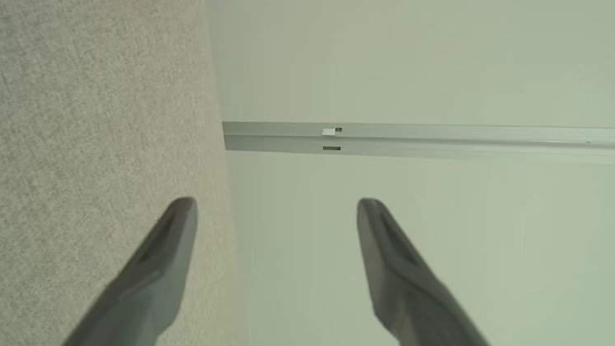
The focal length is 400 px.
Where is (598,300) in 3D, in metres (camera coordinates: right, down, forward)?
(0.615, 0.272, 0.891)

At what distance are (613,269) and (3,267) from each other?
3.367 ft

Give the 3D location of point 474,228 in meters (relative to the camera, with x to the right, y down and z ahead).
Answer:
(0.320, 0.109, 0.808)

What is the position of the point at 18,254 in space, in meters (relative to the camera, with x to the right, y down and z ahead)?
(-0.110, 0.031, 0.141)

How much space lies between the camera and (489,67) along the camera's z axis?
64.2 centimetres

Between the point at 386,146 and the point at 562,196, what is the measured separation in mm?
331

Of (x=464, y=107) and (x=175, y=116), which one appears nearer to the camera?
(x=175, y=116)

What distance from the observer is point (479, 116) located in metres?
0.68

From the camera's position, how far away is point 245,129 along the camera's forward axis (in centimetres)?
72.9

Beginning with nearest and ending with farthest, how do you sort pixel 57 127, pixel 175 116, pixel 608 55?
pixel 57 127 → pixel 175 116 → pixel 608 55

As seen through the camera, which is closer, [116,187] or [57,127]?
[57,127]

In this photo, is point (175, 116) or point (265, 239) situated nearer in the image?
point (175, 116)

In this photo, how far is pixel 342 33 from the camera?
62.1cm

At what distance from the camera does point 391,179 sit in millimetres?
757

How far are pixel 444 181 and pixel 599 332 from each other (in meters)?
0.56

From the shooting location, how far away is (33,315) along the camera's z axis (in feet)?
0.49

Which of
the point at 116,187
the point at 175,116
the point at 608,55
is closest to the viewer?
the point at 116,187

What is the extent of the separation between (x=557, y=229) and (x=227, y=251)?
26.14 inches

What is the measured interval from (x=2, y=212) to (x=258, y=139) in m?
0.61

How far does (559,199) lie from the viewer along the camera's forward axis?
765mm

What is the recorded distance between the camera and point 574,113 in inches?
26.53

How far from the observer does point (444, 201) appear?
0.78 meters

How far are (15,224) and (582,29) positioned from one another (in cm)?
71.7
